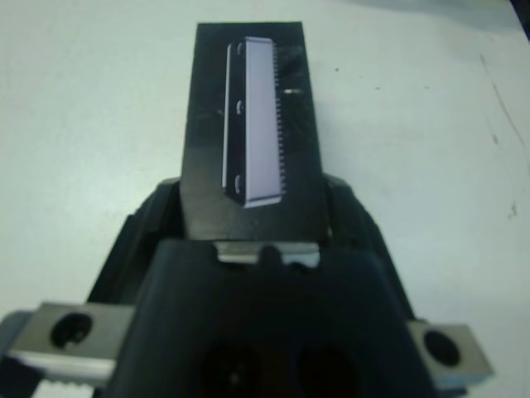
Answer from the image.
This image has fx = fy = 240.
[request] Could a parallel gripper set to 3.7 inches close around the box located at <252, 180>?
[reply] Yes.
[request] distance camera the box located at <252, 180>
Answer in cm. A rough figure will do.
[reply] 9 centimeters.
